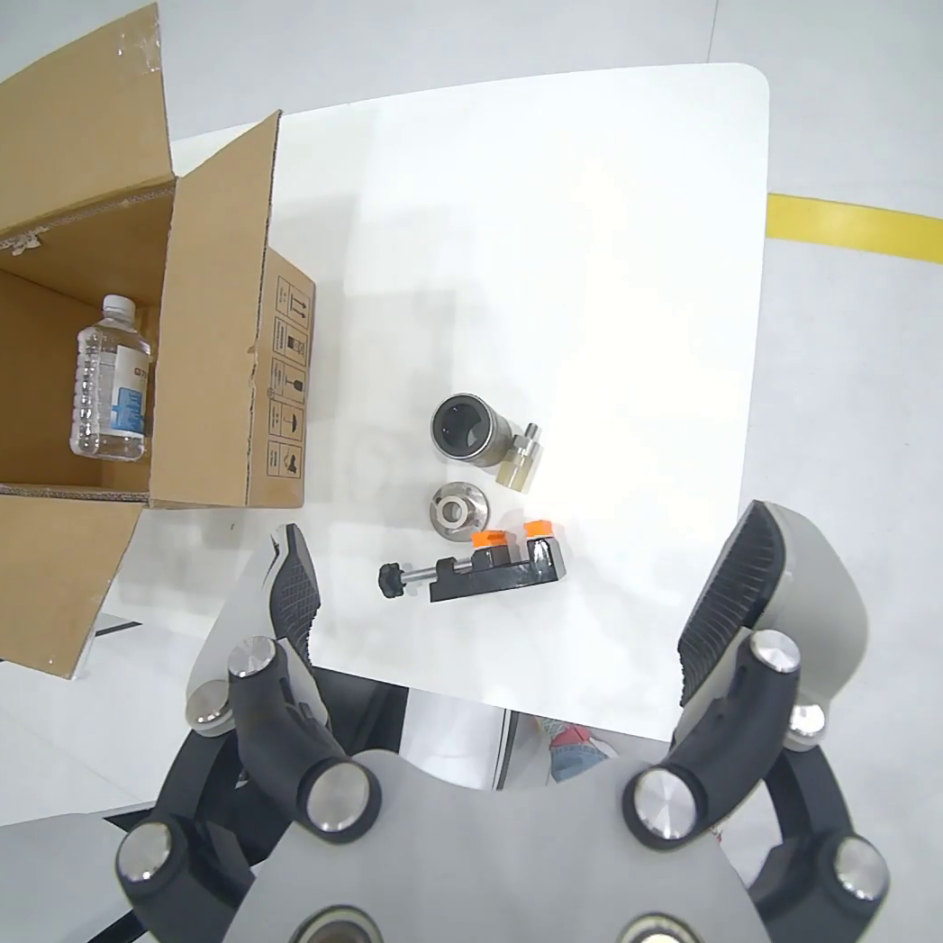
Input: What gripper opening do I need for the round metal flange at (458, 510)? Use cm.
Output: About 5.4 centimetres.
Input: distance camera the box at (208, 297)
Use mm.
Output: About 265 millimetres.
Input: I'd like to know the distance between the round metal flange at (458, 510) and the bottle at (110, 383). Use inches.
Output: About 16.5 inches.
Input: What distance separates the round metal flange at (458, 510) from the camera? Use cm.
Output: About 39.9 centimetres.
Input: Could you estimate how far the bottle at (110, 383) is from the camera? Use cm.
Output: About 45.7 centimetres.
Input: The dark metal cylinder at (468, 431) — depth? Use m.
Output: About 0.354 metres.
